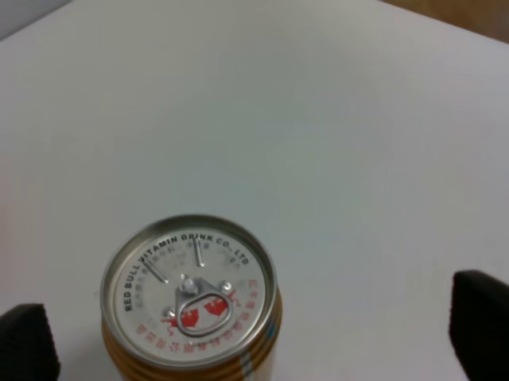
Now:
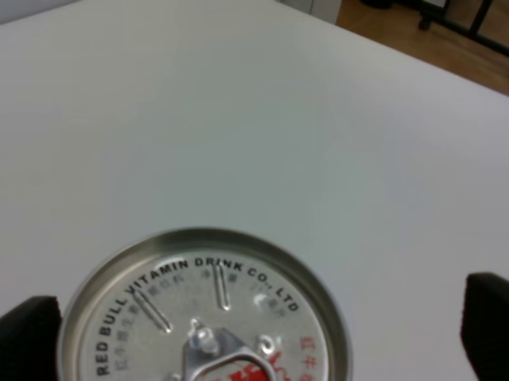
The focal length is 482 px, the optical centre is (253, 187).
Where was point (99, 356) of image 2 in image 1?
[126, 300]
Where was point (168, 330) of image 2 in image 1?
[166, 281]
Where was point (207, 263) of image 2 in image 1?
[190, 237]
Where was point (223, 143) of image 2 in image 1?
[225, 115]
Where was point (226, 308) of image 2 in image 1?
[202, 265]
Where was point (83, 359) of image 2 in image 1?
[117, 302]
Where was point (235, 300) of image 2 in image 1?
[208, 260]
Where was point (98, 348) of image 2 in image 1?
[125, 296]
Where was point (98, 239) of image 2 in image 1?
[131, 209]
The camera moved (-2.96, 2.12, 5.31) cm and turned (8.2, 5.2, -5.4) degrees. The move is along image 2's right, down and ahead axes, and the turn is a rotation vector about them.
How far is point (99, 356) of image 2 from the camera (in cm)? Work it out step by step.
In image 1: (126, 300)
Lens distortion: small
Without the rotation = (126, 300) rotated by (-8.2, -5.2, 5.4) degrees = (57, 365)
Shift in x = 57 - 99 = -42 px
Pixels from centre = 57 - 253 = -196 px
Depth = (focal length * move right - pixels from centre * move ahead) / shift = (482 * (-2.96) - (-196) * 5.31) / (-42) = (-1426.72 - (-1040.76)) / (-42) = -385.96 / (-42) = 9.2 cm
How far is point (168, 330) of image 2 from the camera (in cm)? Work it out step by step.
In image 1: (166, 281)
Lens distortion: small
Without the rotation = (166, 281) rotated by (-8.2, -5.2, 5.4) degrees = (103, 347)
Shift in x = 103 - 168 = -65 px
Pixels from centre = 103 - 253 = -150 px
Depth = (focal length * move right - pixels from centre * move ahead) / shift = (482 * (-2.96) - (-150) * 5.31) / (-65) = (-1426.72 - (-796.5)) / (-65) = -630.22 / (-65) = 9.7 cm
